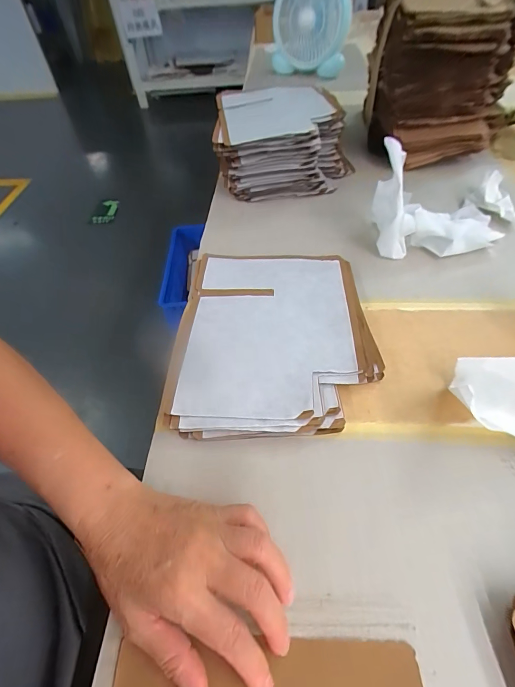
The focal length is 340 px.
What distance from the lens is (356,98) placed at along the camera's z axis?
0.851 m

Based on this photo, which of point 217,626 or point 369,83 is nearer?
point 217,626

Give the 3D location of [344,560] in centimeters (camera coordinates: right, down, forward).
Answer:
(6.6, 16.3, 25.9)

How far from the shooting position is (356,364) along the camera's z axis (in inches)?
13.66

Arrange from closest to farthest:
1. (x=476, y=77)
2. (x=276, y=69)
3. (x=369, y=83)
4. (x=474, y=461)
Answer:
(x=474, y=461) < (x=476, y=77) < (x=369, y=83) < (x=276, y=69)

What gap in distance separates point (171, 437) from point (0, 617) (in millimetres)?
159

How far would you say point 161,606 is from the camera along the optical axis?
0.207m

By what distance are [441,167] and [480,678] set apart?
2.289ft

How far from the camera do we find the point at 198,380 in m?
0.353

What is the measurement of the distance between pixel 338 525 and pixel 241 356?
7.13 inches

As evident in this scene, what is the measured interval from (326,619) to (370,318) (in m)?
0.302

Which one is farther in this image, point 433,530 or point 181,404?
point 181,404

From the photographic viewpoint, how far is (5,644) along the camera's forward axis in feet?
0.733

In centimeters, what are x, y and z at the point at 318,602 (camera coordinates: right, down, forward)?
(4.3, 18.4, 24.5)

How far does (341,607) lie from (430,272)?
0.397 metres

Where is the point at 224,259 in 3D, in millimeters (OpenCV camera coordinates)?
(-45, -116, 476)

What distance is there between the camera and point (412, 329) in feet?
1.317

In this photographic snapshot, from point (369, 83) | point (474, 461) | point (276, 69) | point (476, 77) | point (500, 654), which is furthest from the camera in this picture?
point (276, 69)

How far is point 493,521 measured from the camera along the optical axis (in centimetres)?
27.6

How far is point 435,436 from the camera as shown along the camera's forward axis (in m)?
0.319

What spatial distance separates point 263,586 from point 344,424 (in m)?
0.154

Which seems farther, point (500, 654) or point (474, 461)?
point (474, 461)

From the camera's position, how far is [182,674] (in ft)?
0.688
